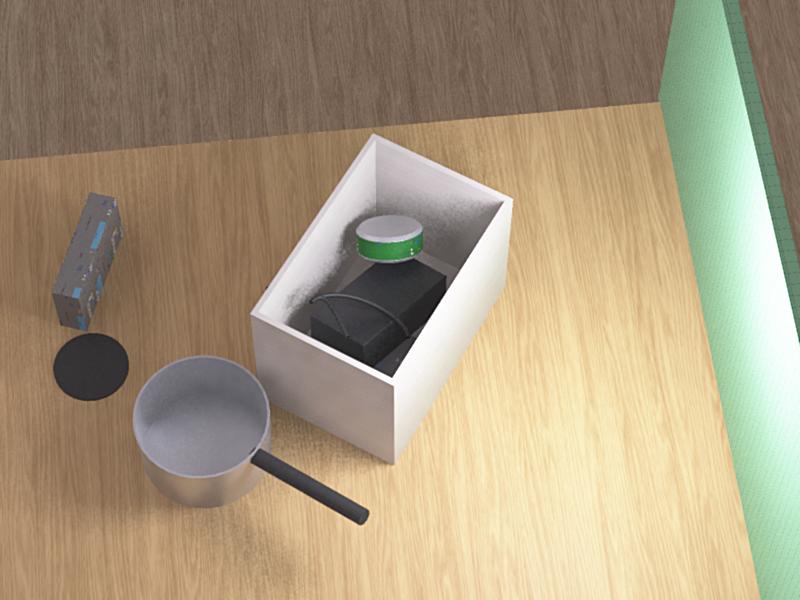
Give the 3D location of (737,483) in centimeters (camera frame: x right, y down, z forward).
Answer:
(42.7, 23.2, 281.0)

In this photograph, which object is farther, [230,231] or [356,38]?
[356,38]

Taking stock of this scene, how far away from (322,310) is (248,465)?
21.4 cm

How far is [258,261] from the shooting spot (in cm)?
297.0

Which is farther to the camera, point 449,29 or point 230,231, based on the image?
point 449,29

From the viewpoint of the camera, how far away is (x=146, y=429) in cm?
283.0

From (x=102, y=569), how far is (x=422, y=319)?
508mm

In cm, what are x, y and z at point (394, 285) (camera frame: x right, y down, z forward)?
(-0.7, -1.8, 280.8)

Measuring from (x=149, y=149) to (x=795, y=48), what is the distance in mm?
1564

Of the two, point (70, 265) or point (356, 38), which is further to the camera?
point (356, 38)

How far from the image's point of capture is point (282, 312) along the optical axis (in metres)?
2.771

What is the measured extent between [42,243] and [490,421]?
2.143ft

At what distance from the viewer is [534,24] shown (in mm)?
4178

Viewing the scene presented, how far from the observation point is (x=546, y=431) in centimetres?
284.7

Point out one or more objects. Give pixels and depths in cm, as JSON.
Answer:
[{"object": "coaster", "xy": [91, 367], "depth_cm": 288.6}]

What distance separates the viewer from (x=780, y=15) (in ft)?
13.748

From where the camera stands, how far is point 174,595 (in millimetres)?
2735

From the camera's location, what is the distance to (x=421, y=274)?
9.263 feet
